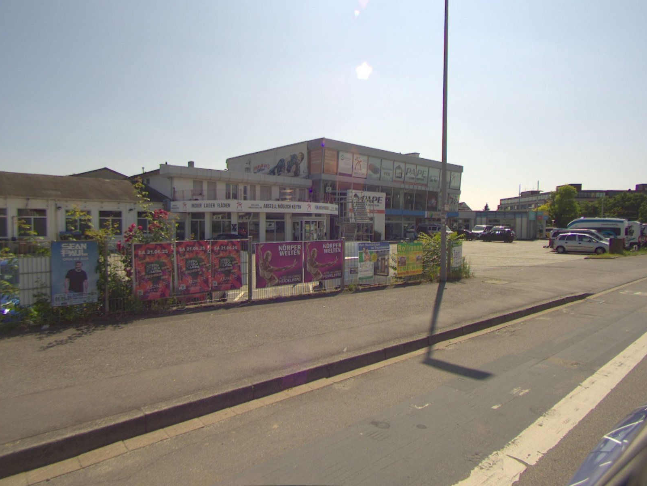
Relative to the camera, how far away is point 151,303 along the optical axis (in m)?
6.63

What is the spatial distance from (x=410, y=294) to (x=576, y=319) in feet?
10.0

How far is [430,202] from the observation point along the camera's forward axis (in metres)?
57.9

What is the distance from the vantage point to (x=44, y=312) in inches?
202

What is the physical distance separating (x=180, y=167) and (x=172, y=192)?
2159 millimetres

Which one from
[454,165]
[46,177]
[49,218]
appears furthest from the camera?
[454,165]

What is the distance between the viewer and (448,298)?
8.80 metres

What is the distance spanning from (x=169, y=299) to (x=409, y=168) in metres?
50.1

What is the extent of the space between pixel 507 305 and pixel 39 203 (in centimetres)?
2988

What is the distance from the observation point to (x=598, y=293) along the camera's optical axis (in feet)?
39.3

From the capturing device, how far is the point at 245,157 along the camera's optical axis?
2070 inches

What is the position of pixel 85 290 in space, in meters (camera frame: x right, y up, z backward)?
(-3.37, -0.65, -5.46)

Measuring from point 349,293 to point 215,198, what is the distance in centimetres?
2379

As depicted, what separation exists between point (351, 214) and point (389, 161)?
34.1 feet

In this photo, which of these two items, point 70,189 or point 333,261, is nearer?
point 333,261

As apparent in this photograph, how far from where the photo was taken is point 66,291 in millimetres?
5301

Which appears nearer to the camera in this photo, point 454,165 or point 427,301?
point 427,301

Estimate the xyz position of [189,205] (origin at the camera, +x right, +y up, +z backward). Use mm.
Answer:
(-10535, 2820, -30821)

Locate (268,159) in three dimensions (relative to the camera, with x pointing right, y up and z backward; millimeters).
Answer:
(-6775, 9877, -48900)

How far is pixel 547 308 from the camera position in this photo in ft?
30.0

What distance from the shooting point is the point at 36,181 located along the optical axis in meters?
31.0

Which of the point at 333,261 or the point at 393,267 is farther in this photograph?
the point at 393,267

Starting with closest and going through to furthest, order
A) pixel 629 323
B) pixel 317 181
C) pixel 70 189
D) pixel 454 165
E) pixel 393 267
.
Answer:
1. pixel 629 323
2. pixel 393 267
3. pixel 70 189
4. pixel 317 181
5. pixel 454 165
